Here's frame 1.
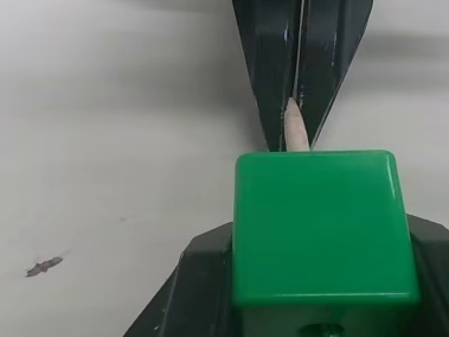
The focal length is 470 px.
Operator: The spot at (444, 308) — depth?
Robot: 6.0 centimetres.
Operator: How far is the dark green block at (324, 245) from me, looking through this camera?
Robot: 7.1 centimetres.
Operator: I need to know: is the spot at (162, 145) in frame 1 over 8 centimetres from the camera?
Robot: Yep.
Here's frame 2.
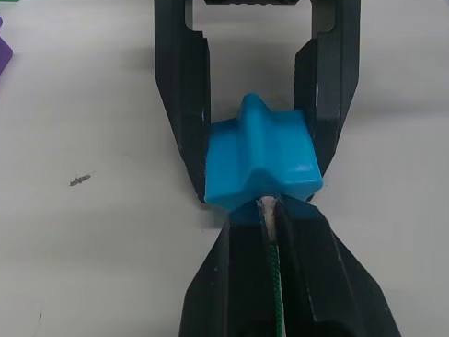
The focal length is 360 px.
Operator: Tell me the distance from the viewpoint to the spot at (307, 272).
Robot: 6.6 centimetres.
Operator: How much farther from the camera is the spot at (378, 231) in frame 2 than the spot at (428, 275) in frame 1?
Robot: 4.6 centimetres.
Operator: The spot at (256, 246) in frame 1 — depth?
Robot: 7.2 centimetres.
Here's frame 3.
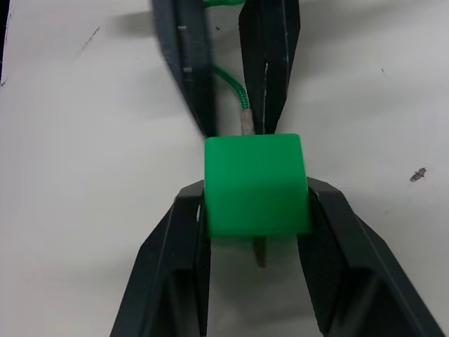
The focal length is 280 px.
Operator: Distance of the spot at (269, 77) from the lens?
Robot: 8.8 centimetres.
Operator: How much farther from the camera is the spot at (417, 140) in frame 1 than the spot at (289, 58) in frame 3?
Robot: 2.9 centimetres.
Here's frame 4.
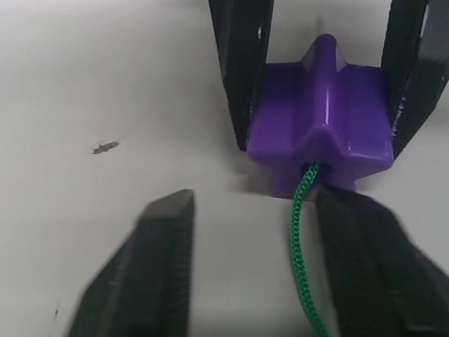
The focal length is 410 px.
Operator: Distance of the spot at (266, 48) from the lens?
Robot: 9.7 centimetres.
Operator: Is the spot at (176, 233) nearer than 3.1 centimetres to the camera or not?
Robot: Nope.
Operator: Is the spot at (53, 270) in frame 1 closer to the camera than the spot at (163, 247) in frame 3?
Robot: Nope.
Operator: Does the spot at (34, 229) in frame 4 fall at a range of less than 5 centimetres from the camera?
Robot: Nope.
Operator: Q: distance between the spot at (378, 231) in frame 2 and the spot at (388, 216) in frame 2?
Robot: 0.7 centimetres.
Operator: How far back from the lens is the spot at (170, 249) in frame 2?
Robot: 11.3 centimetres.
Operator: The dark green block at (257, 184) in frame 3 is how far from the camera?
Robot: 7.5 centimetres.
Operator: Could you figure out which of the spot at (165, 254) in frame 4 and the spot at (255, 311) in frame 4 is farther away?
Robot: The spot at (255, 311) in frame 4.
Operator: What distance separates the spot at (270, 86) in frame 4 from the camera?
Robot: 10.2 centimetres.
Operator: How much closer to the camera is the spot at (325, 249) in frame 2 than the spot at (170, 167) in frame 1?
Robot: 4.7 centimetres.
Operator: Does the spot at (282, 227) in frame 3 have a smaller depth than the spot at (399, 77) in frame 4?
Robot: Yep.
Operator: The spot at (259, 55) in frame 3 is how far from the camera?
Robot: 9.1 centimetres.
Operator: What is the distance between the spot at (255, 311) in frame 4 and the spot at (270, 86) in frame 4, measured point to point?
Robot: 5.4 centimetres.
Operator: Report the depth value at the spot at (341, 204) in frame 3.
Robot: 6.9 centimetres.
